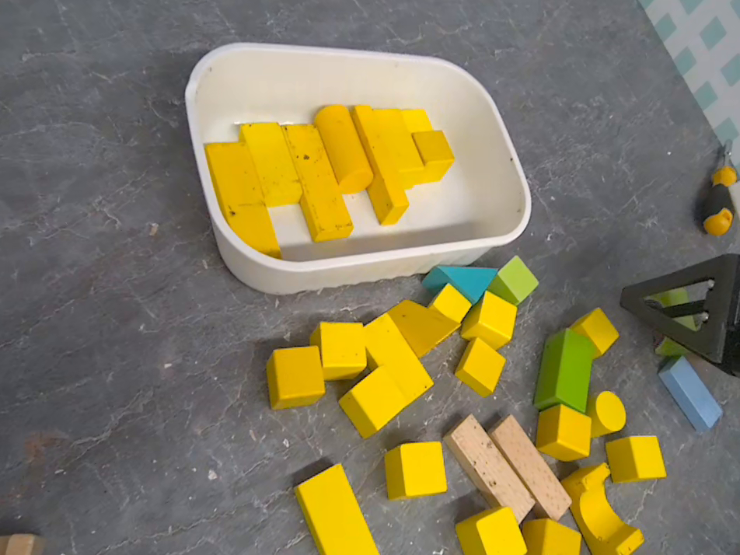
**Question:** What distance separates the long yellow bar at (339, 525) from the camera, in cm?
**Answer:** Approximately 30.7 cm.

**Question:** Which one is closer up, point (689, 532) or point (51, 357)?
**Answer:** Point (51, 357).

**Question:** What depth does the camera see point (616, 38) at, in cm?
**Answer:** Approximately 68.8 cm.

**Question:** What distance is point (383, 169) from the camera at, in cm?
**Answer:** Approximately 41.1 cm.

**Question:** Say whether point (337, 194) is located less than 20 cm from the camera that shot this. (Y/N)
**Answer:** N.

**Question:** Give the depth of point (710, 474) relative to the camera. In cm, please.
**Answer:** Approximately 44.1 cm.

**Question:** How far from the camera would you say point (123, 294) is, in cm?
**Answer:** Approximately 33.8 cm.

